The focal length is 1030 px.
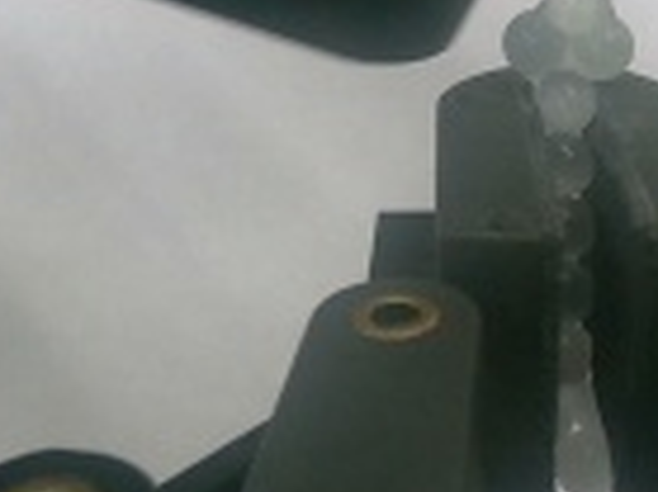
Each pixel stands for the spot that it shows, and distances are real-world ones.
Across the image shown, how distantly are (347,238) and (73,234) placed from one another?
5.9 cm

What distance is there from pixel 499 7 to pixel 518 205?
178 millimetres

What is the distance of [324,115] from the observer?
238 mm

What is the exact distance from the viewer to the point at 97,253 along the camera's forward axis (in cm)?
22.4

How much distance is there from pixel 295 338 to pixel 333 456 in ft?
0.47

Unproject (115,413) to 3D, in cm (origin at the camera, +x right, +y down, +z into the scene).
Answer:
(-3.8, 3.1, 20.1)

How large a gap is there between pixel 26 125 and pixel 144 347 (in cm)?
7.1

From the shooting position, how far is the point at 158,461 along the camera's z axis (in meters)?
0.19

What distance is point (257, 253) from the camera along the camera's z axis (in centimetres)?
21.8

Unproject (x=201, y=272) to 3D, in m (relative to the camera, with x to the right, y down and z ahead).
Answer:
(-0.025, 0.005, 0.217)

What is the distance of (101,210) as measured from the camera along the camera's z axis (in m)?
0.23

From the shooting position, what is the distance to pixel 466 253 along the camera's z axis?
0.08 metres

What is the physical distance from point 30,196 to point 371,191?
0.246 ft

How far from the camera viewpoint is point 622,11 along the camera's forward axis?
24.3 centimetres

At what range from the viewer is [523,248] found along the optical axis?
0.261ft

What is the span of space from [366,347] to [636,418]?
1.00 inches

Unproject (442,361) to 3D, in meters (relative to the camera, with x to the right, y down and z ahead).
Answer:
(0.008, 0.008, 0.069)

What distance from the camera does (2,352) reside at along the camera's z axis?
213 millimetres
